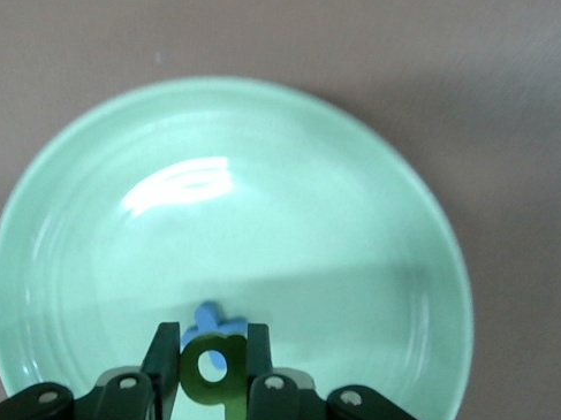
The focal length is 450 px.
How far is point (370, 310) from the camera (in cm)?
19.3
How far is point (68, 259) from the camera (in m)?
0.207
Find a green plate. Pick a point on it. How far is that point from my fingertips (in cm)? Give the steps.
Where the fingertips would meet: pixel (211, 365), depth ≈ 16.4 cm
Green plate: pixel (237, 192), depth ≈ 19.5 cm
Forward = object depth - fingertip depth = 19.5 - 16.4 = 3.1 cm
Right of the fingertips ≈ 0.9 cm
Down from the fingertips ≈ -6.4 cm
Total distance = √(forward² + right² + down²) = √(3.1² + 0.9² + (-6.4)²) = 7.2 cm
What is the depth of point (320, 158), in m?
0.182
